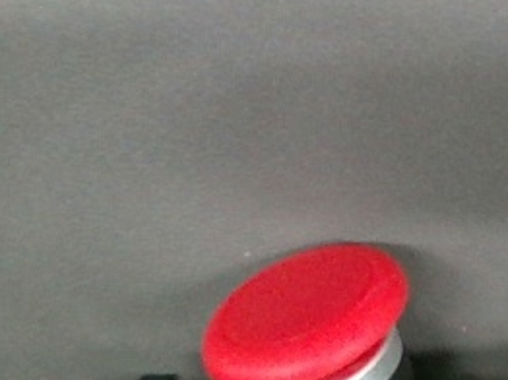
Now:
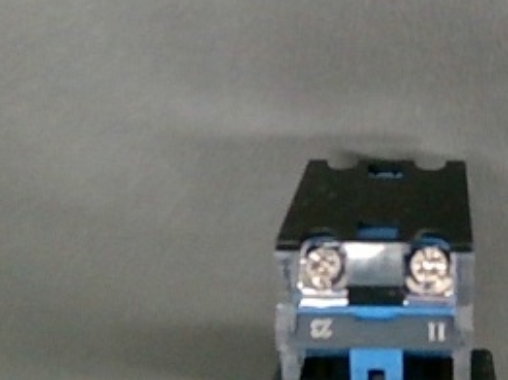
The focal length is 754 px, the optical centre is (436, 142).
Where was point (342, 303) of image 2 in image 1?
out of view
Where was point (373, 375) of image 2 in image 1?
out of view
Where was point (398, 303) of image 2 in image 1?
out of view
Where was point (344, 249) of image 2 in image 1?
out of view
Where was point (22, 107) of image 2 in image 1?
out of view
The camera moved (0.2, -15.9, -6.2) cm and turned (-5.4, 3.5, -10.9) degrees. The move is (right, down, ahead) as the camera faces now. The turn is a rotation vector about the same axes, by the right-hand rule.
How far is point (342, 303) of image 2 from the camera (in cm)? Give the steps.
Match in image 1: out of view, so can't triangulate
Depth ~ 12.1 cm
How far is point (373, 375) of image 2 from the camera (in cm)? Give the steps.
Match in image 1: out of view, so can't triangulate
Depth ~ 12.1 cm
